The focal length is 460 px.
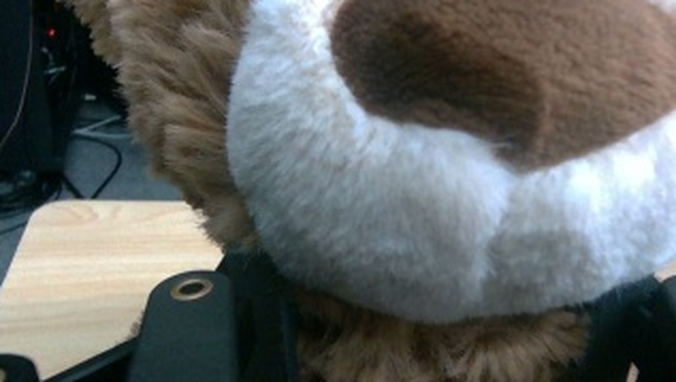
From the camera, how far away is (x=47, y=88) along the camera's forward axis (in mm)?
1339

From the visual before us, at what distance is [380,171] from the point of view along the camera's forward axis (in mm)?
60

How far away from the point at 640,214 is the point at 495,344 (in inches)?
1.18

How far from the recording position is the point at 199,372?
0.058m

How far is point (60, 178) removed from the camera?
142.8 cm

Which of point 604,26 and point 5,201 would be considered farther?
point 5,201

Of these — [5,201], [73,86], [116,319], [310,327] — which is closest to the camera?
[310,327]

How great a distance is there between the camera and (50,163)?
4.521 ft

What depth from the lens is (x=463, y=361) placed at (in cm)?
7.3

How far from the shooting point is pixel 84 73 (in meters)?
1.812

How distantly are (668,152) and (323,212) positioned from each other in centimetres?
4.6

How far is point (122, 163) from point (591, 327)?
1.728 meters

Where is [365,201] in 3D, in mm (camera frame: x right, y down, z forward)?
(4, 1, 62)

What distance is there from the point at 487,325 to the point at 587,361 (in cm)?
1.9

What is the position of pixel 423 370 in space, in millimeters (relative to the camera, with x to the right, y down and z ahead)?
(14, 29, 75)

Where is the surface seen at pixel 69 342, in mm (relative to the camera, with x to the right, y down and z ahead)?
(-165, 94, 299)

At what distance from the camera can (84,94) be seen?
1.872 meters

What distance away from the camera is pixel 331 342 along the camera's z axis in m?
0.078

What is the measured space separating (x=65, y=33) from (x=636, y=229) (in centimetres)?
188.8

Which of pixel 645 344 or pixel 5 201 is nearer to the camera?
pixel 645 344

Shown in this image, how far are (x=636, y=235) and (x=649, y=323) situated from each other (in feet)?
0.068

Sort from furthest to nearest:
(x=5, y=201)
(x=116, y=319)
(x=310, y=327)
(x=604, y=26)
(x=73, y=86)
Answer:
(x=73, y=86), (x=5, y=201), (x=116, y=319), (x=310, y=327), (x=604, y=26)
